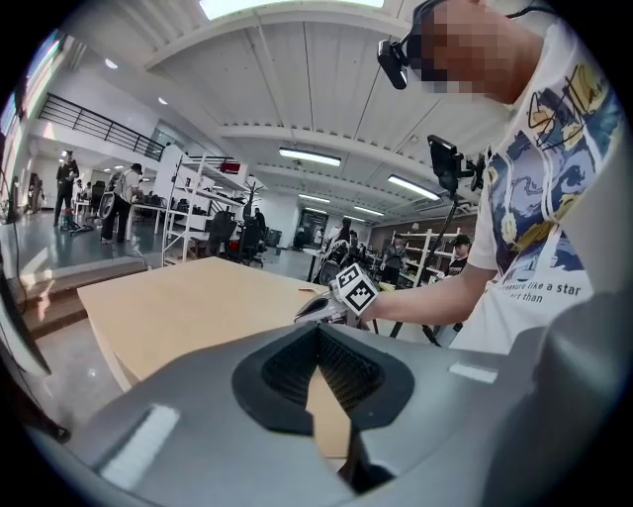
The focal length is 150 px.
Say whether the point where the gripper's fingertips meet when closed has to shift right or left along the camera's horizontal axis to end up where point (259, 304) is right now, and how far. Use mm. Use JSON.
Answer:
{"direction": "left", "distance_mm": 272}

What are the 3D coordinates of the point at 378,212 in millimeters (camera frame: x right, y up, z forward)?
(2054, 1258, 4577)

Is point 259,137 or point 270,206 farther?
point 270,206

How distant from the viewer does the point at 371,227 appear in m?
5.09

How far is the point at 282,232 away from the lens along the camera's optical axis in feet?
17.20

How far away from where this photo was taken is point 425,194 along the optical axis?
97.07 inches

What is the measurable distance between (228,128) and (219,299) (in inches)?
130.39

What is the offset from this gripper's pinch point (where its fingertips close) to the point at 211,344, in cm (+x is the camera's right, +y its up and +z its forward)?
(-32.1, -22.7, 24.2)

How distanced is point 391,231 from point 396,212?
63.6 centimetres

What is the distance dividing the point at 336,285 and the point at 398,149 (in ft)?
9.15

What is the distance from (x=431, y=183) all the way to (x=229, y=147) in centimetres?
459.8

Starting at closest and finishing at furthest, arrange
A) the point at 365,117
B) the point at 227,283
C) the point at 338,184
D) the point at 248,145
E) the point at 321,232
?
the point at 227,283 < the point at 365,117 < the point at 248,145 < the point at 338,184 < the point at 321,232

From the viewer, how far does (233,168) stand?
6.02m

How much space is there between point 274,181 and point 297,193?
89.5 cm

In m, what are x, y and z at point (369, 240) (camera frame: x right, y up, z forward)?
(1.968, 0.394, 5.241)

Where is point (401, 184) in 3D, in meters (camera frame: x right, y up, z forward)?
(1.634, 1.264, 2.484)

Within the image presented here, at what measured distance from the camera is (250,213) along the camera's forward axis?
7.309ft

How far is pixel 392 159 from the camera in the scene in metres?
2.14

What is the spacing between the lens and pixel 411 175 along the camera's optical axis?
8.786 ft

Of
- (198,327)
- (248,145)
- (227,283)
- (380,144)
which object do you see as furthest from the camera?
(248,145)

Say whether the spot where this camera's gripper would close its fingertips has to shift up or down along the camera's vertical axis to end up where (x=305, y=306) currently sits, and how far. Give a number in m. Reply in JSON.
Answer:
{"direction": "down", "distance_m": 0.087}

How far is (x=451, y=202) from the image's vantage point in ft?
8.70

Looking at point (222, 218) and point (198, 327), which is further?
point (222, 218)

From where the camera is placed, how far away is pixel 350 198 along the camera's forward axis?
4.70 m

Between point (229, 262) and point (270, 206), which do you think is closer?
point (229, 262)

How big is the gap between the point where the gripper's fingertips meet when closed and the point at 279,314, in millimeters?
585

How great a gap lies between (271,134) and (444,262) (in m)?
4.61
